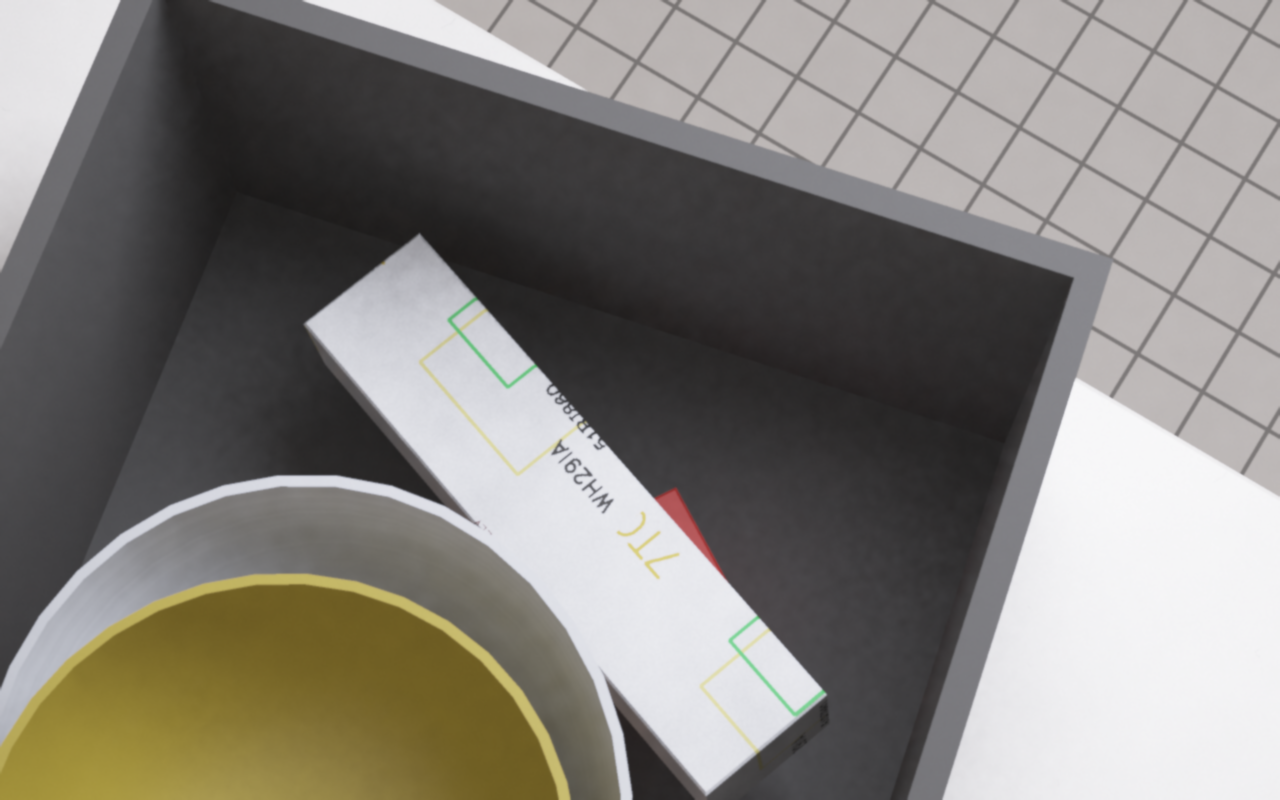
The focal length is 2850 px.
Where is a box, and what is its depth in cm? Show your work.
Position in the image: (571, 523)
Endpoints: (362, 278), (777, 766)
Size in pixels = sqrt((777 - 362)^2 + (766 - 278)^2) = 641 px
Physical size ≈ 20.4 cm
Distance = focal length * physical size / size in pixels = 2850 * 20.4 / 641 = 90.7 cm
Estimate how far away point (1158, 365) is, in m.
1.842
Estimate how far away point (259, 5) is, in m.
0.840
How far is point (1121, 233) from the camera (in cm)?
186.9
